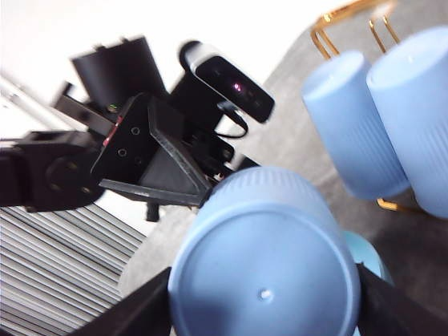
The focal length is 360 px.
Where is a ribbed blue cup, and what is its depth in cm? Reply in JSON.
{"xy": [337, 99], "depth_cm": 26.8}
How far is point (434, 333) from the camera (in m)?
0.08
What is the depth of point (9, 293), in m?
1.12
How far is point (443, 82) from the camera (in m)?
0.20
